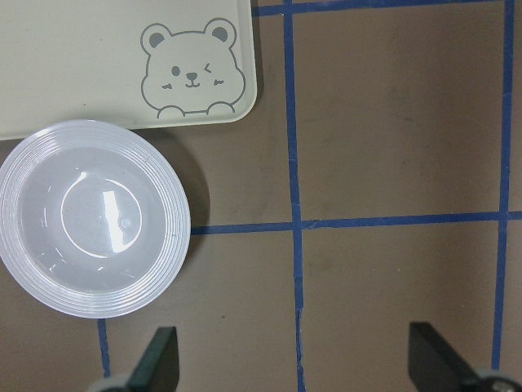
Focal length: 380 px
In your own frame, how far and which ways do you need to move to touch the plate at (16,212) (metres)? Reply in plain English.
Move the gripper 0.286 m left, 0.010 m up and 0.262 m forward.

